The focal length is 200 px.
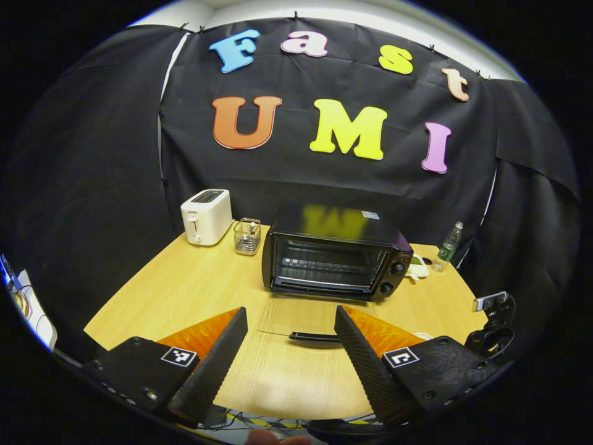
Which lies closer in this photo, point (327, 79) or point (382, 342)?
point (382, 342)

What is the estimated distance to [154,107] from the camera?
54.4 centimetres

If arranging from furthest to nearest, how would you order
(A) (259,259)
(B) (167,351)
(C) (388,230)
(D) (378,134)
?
(D) (378,134), (A) (259,259), (C) (388,230), (B) (167,351)

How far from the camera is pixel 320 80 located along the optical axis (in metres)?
0.668

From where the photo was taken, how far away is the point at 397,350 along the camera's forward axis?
0.067m

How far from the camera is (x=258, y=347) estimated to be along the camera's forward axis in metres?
0.310

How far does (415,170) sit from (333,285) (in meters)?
0.716

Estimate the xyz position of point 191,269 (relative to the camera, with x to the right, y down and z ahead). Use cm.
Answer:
(-31.5, 15.6, 51.4)

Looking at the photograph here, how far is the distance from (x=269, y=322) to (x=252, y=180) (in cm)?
68.1

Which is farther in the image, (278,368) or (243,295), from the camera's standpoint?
(243,295)

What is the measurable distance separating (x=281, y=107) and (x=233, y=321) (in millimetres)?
894

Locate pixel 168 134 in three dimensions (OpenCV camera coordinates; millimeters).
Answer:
(-583, -461, 674)

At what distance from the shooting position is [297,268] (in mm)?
497

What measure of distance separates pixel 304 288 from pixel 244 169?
643 mm

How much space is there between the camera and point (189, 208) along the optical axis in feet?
1.859

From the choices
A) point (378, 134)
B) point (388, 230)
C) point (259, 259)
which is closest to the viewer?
point (388, 230)

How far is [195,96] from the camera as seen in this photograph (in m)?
0.633

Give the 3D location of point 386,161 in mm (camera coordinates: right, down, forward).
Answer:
(407, -317, 785)

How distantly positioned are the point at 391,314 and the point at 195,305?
47.7cm

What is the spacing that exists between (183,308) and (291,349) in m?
0.271

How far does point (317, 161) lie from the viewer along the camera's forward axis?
0.818m

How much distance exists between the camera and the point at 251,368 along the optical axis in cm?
26.0

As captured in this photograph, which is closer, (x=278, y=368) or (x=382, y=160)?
(x=278, y=368)
